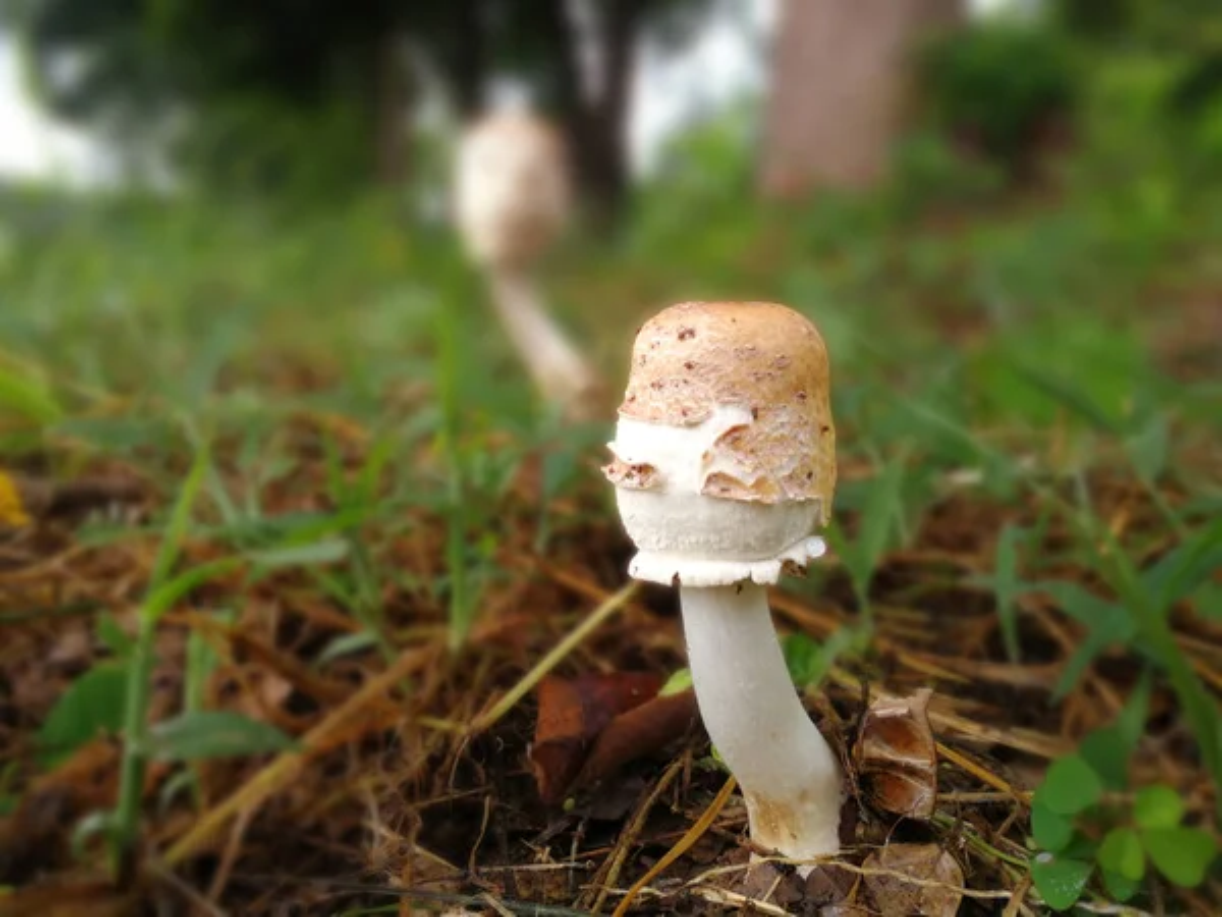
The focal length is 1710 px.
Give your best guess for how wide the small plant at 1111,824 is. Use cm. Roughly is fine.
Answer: 3
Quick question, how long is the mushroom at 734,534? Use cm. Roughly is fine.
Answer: 9
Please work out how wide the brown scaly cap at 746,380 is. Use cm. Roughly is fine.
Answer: 4
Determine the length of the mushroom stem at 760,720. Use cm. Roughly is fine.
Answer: 5
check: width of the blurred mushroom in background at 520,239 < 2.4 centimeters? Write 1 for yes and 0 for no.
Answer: 0
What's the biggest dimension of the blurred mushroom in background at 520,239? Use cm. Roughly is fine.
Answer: 14
